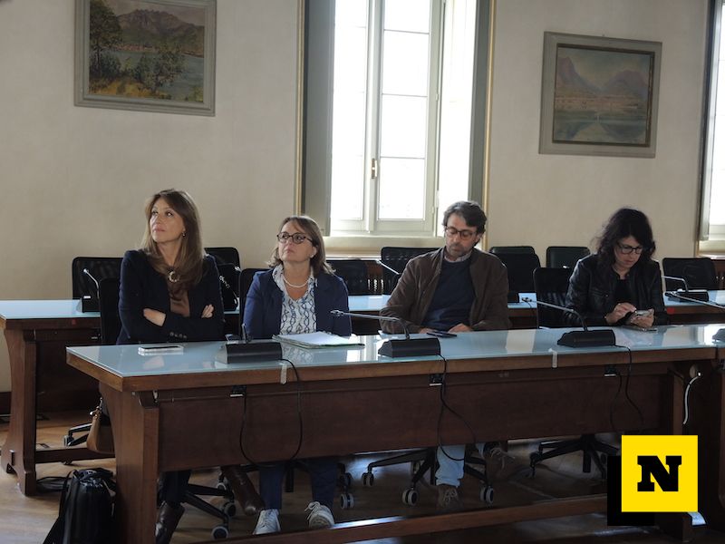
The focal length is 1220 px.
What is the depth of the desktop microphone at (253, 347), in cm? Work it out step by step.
Edges: (225, 349), (282, 347)
Physical size across the view ~ 19.8 cm
Apparent size = sqrt((282 - 225)**2 + (349 - 347)**2) = 57 px
Depth = focal length * physical size / apparent size = 1220 * 19.8 / 57 = 423.8 cm
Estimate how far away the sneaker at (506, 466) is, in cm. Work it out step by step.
Edges: (487, 468), (527, 468)
Physical size across the view ~ 18.8 cm
Apparent size = 527 - 487 = 40 px
Depth = focal length * physical size / apparent size = 1220 * 18.8 / 40 = 573.4 cm
